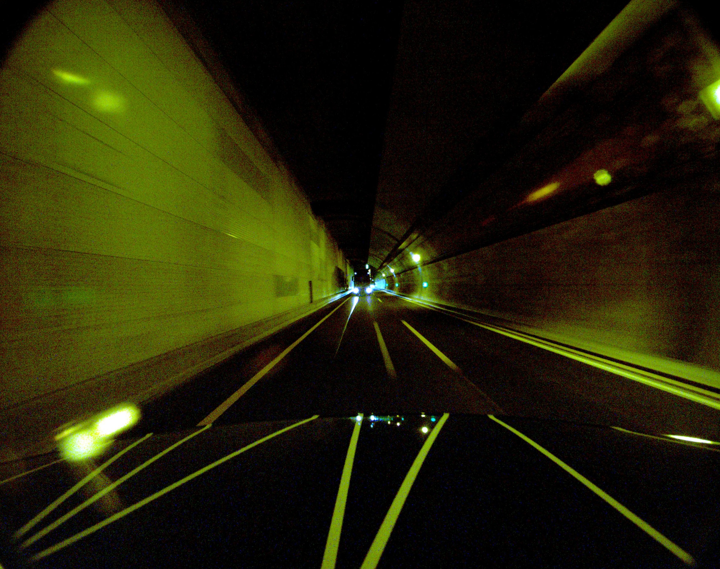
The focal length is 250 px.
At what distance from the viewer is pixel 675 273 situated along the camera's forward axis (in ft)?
14.8

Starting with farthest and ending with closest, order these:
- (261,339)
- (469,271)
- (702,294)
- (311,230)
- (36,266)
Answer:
(311,230) > (469,271) > (261,339) > (702,294) > (36,266)

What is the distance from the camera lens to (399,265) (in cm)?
3439

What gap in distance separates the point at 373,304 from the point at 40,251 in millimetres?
19051

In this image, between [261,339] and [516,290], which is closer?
[261,339]

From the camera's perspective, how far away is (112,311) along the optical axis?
385cm

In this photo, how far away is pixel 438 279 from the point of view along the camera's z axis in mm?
18930

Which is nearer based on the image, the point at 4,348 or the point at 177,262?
the point at 4,348

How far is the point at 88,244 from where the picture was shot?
3560mm

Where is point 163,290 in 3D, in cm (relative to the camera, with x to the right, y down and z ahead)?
(-379, 6, 484)

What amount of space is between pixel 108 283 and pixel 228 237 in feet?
12.3

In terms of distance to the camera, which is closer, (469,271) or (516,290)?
(516,290)

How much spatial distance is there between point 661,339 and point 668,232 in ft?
6.38

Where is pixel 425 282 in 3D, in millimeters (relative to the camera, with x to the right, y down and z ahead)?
(5842, -400, 22897)

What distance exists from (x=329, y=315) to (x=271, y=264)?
4.81 metres

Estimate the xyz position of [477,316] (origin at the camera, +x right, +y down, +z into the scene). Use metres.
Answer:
(5.33, 1.32, 11.63)

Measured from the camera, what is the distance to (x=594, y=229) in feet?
19.2

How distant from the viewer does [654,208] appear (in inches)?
182

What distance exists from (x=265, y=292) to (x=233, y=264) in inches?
98.3

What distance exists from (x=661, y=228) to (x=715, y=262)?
959 mm

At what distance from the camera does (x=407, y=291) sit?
32.3 m

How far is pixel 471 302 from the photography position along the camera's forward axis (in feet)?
42.1

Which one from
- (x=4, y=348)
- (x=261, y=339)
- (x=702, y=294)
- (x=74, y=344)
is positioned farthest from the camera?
(x=261, y=339)
